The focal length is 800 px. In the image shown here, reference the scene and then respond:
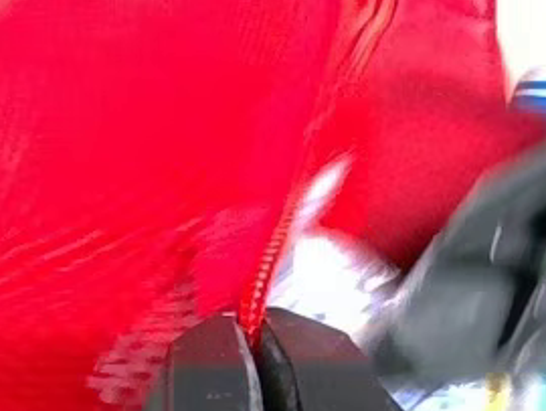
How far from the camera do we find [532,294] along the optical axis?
10.5 centimetres

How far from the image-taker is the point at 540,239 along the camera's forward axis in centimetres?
10.9

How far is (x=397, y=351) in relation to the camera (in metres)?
0.105

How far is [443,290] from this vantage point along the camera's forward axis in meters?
0.106

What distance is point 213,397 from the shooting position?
0.070 m

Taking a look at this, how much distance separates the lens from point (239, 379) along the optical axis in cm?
7.3
